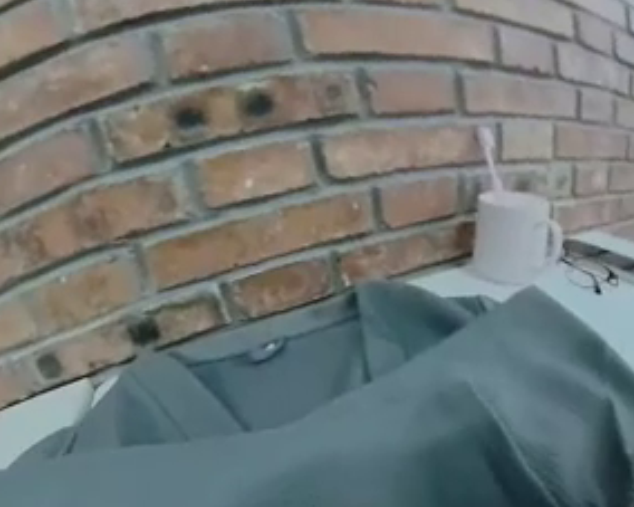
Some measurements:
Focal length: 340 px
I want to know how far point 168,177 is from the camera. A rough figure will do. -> 30 centimetres.
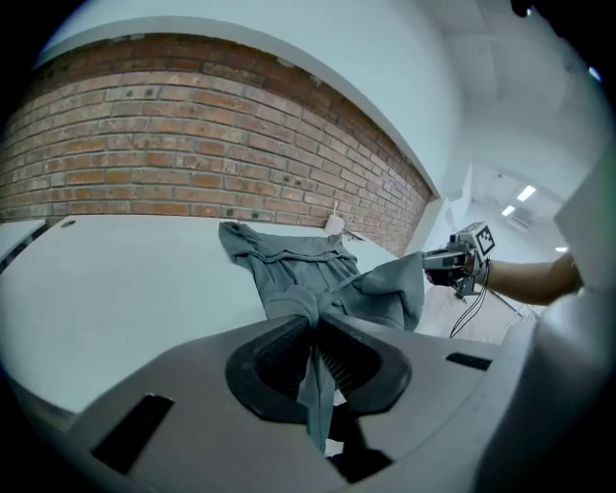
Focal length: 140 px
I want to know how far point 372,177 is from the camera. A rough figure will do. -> 87 centimetres.
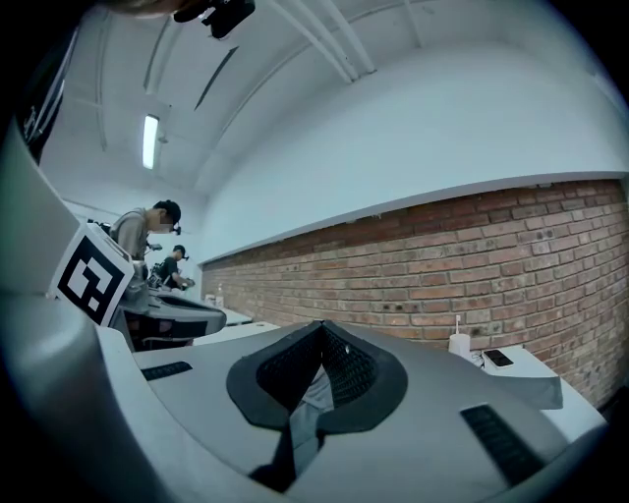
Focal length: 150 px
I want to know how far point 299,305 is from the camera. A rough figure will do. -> 96 centimetres.
